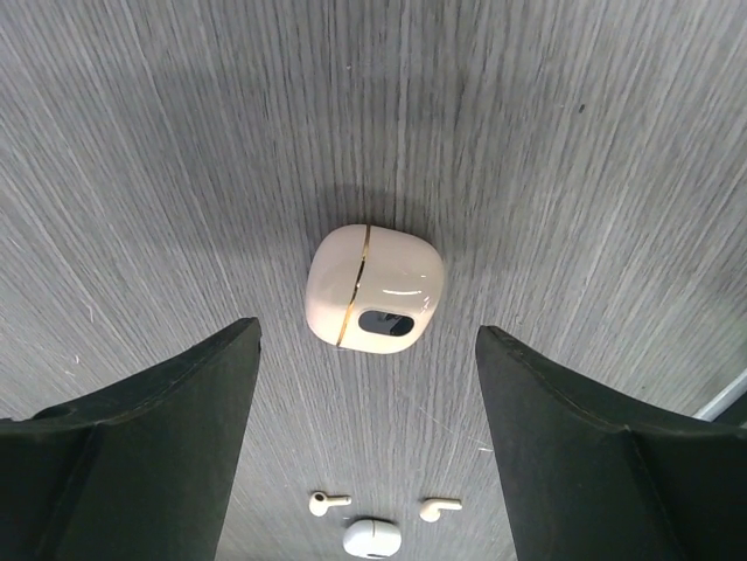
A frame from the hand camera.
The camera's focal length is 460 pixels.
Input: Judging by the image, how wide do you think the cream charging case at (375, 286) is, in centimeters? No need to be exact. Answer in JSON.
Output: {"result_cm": 4}
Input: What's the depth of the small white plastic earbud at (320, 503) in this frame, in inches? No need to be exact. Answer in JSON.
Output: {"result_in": 14}
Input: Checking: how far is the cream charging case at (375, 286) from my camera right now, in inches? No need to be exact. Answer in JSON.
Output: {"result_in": 6}
